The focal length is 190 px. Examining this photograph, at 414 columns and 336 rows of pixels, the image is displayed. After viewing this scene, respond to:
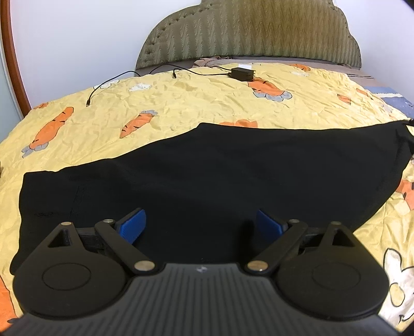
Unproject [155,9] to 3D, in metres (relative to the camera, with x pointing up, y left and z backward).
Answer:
(0.813, 0.238, -0.745)

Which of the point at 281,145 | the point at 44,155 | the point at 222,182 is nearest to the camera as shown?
the point at 222,182

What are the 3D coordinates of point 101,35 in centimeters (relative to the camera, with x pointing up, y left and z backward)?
(68.2, 51.9, -74.0)

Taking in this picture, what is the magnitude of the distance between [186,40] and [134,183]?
966mm

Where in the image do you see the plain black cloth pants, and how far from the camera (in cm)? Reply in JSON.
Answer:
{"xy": [233, 165], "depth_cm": 23.1}

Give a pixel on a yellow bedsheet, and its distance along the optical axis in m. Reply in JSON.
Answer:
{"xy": [181, 103], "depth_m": 0.402}

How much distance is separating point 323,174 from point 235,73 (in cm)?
45.9

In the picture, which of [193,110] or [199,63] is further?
[199,63]

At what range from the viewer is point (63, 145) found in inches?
12.42

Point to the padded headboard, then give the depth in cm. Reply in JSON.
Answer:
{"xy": [248, 31], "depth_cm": 91.5}

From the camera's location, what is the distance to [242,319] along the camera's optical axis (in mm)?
37

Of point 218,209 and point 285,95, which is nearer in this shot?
point 218,209

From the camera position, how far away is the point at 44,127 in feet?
1.270

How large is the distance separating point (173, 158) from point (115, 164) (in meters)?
0.073

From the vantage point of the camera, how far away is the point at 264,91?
0.439 m

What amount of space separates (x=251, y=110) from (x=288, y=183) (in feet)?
0.670

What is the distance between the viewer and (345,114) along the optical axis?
1.175 feet

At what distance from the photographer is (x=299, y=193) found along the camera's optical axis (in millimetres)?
190

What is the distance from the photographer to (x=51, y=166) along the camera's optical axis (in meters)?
0.265

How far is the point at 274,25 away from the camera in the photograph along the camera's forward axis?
90.9 centimetres
